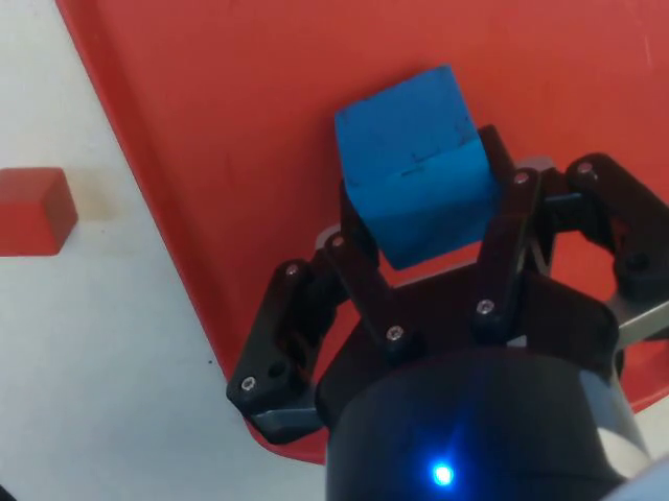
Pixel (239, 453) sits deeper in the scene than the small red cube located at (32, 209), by 14.5 centimeters.
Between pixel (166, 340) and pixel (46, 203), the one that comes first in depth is pixel (46, 203).
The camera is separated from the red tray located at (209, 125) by 28.1 centimeters.
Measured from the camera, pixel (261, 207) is 30.5 centimeters away.
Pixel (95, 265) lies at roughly 32.6 centimeters from the camera.
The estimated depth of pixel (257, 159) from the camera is 29.1 centimeters.
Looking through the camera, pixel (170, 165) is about 29.1 centimeters away.
